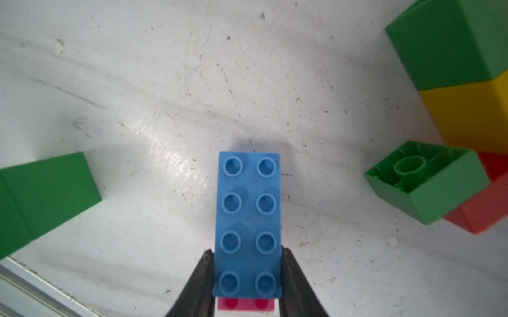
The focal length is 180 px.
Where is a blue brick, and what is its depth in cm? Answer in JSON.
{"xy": [247, 229], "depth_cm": 8.5}
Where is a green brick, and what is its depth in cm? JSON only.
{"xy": [427, 177], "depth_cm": 8.6}
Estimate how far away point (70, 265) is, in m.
0.123
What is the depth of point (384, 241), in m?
0.122
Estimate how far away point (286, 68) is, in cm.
9.9
